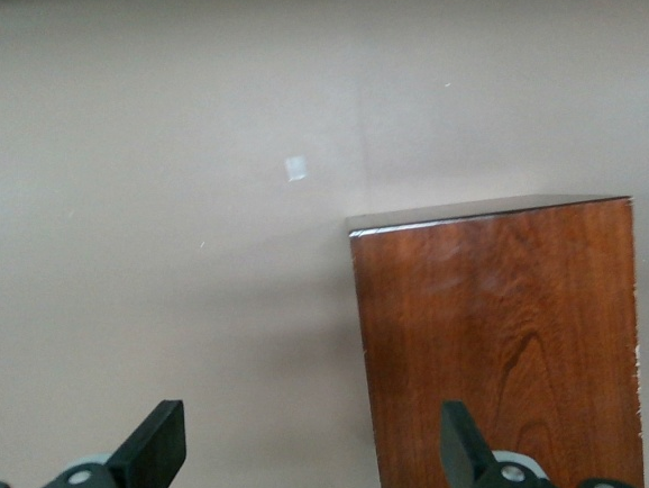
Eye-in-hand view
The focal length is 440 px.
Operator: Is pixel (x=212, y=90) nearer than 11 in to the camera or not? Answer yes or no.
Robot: No.
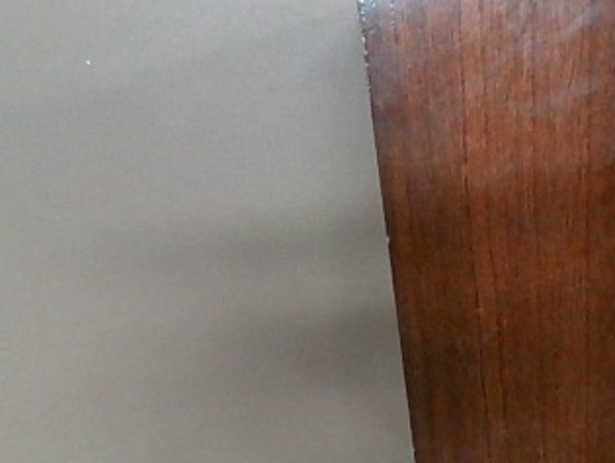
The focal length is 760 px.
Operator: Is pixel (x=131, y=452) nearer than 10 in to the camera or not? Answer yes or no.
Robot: No.
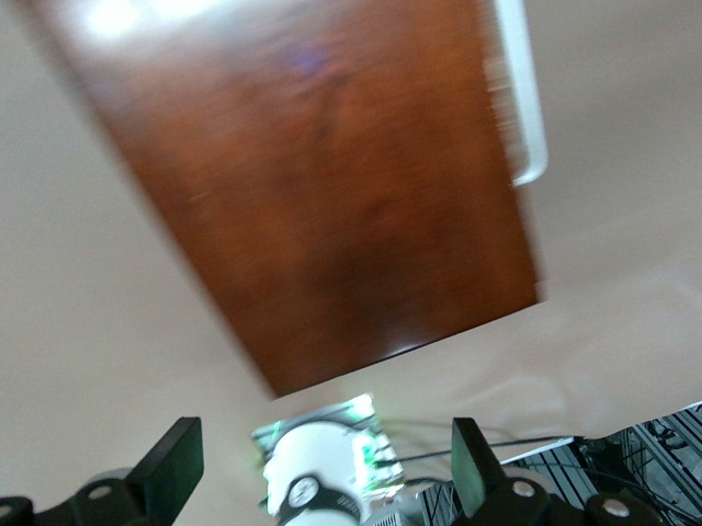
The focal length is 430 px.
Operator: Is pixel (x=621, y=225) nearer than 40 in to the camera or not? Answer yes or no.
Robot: Yes.
